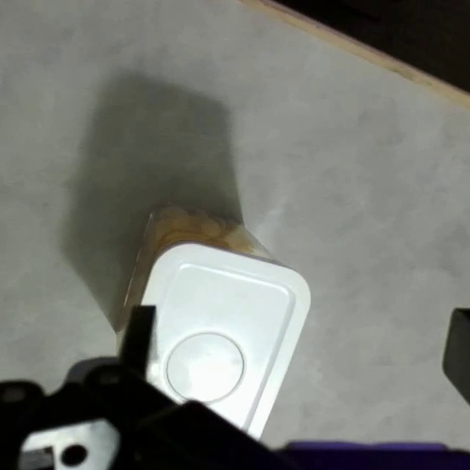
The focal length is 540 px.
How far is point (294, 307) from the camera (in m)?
0.337
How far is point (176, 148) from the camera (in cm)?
46.7
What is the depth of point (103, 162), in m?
0.462
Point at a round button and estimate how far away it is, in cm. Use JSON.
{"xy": [203, 362], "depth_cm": 34.3}
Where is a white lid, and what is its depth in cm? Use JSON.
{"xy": [230, 298], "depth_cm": 33.2}
